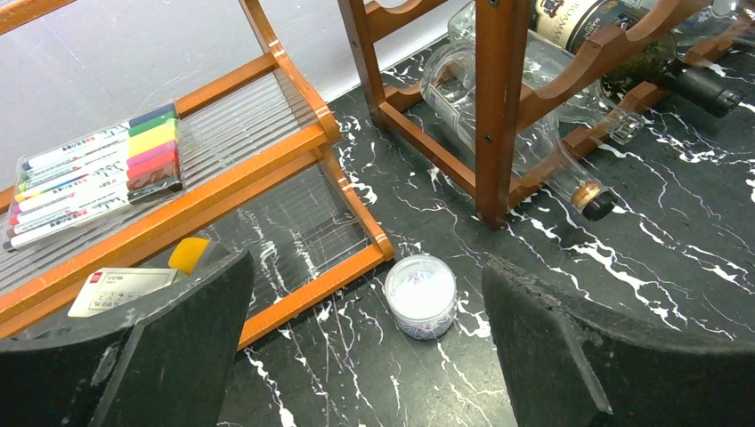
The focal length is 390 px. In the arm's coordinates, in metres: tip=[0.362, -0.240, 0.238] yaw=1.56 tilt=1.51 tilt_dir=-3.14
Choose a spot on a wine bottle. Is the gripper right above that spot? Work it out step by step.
Wine bottle: pixel (588, 108)
Going straight down, the gripper lands at: (419, 389)
Gap right in the picture ~ 0.204 m
Gap up in the picture ~ 0.256 m
Picture right, in the arm's axes = (cos(yaw), sin(yaw)) = (cos(1.56), sin(1.56)) = (0.011, 1.000)
Picture up, in the arm's axes = (-sin(yaw), cos(yaw)) = (-1.000, 0.011)
Move = gap right * picture right + gap up * picture up = 0.204 * (0.011, 1.000) + 0.256 * (-1.000, 0.011) = (-0.254, 0.207) m
Goal = tip + move = (0.362, -0.240) + (-0.254, 0.207) = (0.108, -0.033) m
Distance to move = sqrt((-0.254)**2 + 0.207**2) = 0.328 m
Lined up (within 0.02 m)? 0.328 >= 0.02, so no
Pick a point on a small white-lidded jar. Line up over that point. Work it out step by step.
Small white-lidded jar: pixel (420, 282)
Going straight down, the gripper lands at: (419, 389)
Gap right in the picture ~ 0.012 m
Gap up in the picture ~ 0.072 m
Picture right, in the arm's axes = (cos(yaw), sin(yaw)) = (cos(1.56), sin(1.56)) = (0.011, 1.000)
Picture up, in the arm's axes = (-sin(yaw), cos(yaw)) = (-1.000, 0.011)
Move = gap right * picture right + gap up * picture up = 0.012 * (0.011, 1.000) + 0.072 * (-1.000, 0.011) = (-0.072, 0.013) m
Goal = tip + move = (0.362, -0.240) + (-0.072, 0.013) = (0.290, -0.227) m
Distance to move = sqrt((-0.072)**2 + 0.013**2) = 0.073 m
Already lined up (within 0.02 m)? 0.073 >= 0.02, so no
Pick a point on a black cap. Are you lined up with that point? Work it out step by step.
Black cap: pixel (598, 208)
Going straight down, the gripper lands at: (419, 389)
Gap right in the picture ~ 0.168 m
Gap up in the picture ~ 0.123 m
Picture right, in the arm's axes = (cos(yaw), sin(yaw)) = (cos(1.56), sin(1.56)) = (0.011, 1.000)
Picture up, in the arm's axes = (-sin(yaw), cos(yaw)) = (-1.000, 0.011)
Move = gap right * picture right + gap up * picture up = 0.168 * (0.011, 1.000) + 0.123 * (-1.000, 0.011) = (-0.121, 0.169) m
Goal = tip + move = (0.362, -0.240) + (-0.121, 0.169) = (0.241, -0.071) m
Distance to move = sqrt((-0.121)**2 + 0.169**2) = 0.208 m
Lined up (within 0.02 m)? 0.208 >= 0.02, so no
